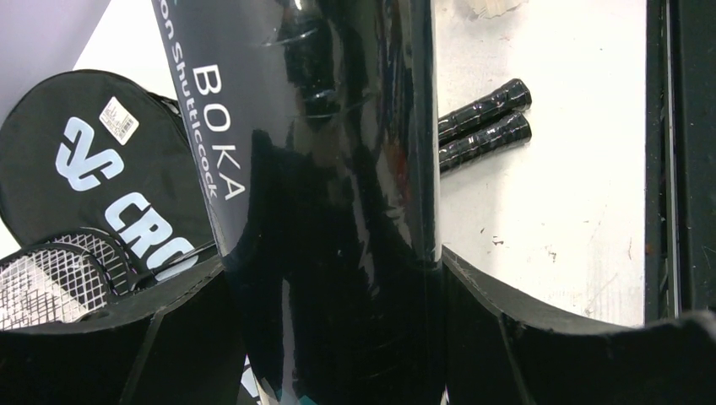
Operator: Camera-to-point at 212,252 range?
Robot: I'd say 36 centimetres.
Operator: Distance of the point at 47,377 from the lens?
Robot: Around 5 centimetres.
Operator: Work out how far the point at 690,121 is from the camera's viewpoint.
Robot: Close to 31 centimetres.
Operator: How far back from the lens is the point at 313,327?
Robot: It's 9 centimetres away.
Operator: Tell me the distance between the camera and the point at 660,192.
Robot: The depth is 30 centimetres.
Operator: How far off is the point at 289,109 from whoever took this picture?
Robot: Maybe 8 centimetres.
